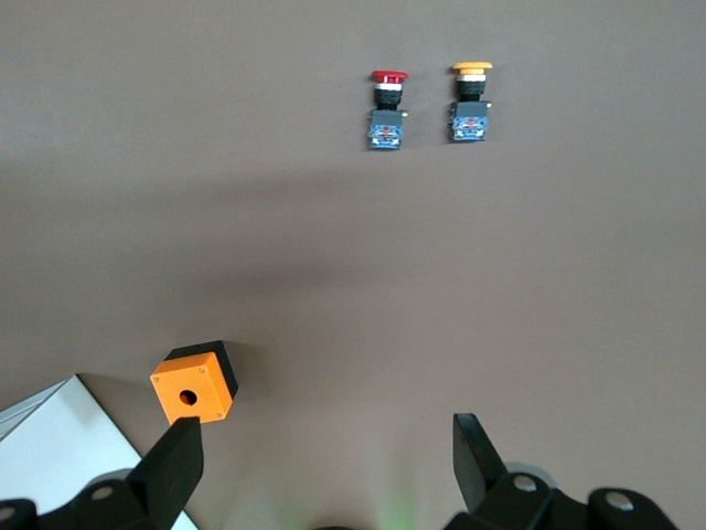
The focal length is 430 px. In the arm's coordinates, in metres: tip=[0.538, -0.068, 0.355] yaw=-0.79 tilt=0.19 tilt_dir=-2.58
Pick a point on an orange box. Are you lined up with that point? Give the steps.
Orange box: pixel (195, 383)
Where the gripper would land: (355, 226)
Error right in the picture ≈ -0.192 m
Error up in the picture ≈ -0.176 m
Picture right, in the arm's axes = (cos(yaw), sin(yaw)) = (cos(-0.79), sin(-0.79)) = (0.704, -0.710)
Picture up, in the arm's axes = (-sin(yaw), cos(yaw)) = (0.710, 0.704)
Move = error right × picture right + error up × picture up = -0.192 × (0.704, -0.710) + (-0.176) × (0.710, 0.704) = (-0.260, 0.012) m
Target = tip + move = (0.538, -0.068) + (-0.260, 0.012) = (0.278, -0.056) m
Length of the move = √((-0.260)² + 0.012²) = 0.260 m
Lined up (within 0.02 m)? 0.260 ≥ 0.02, so no
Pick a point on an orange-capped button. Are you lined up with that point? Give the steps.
Orange-capped button: pixel (472, 104)
Where the gripper would land: (355, 226)
Error right in the picture ≈ 0.123 m
Error up in the picture ≈ 0.133 m
Picture right, in the arm's axes = (cos(yaw), sin(yaw)) = (cos(-0.79), sin(-0.79)) = (0.704, -0.710)
Picture up, in the arm's axes = (-sin(yaw), cos(yaw)) = (0.710, 0.704)
Move = error right × picture right + error up × picture up = 0.123 × (0.704, -0.710) + 0.133 × (0.710, 0.704) = (0.181, 0.006) m
Target = tip + move = (0.538, -0.068) + (0.181, 0.006) = (0.719, -0.062) m
Length of the move = √(0.181² + 0.006²) = 0.181 m
Lined up (within 0.02 m)? 0.181 ≥ 0.02, so no
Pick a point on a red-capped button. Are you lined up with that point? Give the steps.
Red-capped button: pixel (385, 110)
Where the gripper would land: (355, 226)
Error right in the picture ≈ 0.033 m
Error up in the picture ≈ 0.127 m
Picture right, in the arm's axes = (cos(yaw), sin(yaw)) = (cos(-0.79), sin(-0.79)) = (0.704, -0.710)
Picture up, in the arm's axes = (-sin(yaw), cos(yaw)) = (0.710, 0.704)
Move = error right × picture right + error up × picture up = 0.033 × (0.704, -0.710) + 0.127 × (0.710, 0.704) = (0.113, 0.066) m
Target = tip + move = (0.538, -0.068) + (0.113, 0.066) = (0.651, -0.002) m
Length of the move = √(0.113² + 0.066²) = 0.131 m
Lined up (within 0.02 m)? 0.131 ≥ 0.02, so no
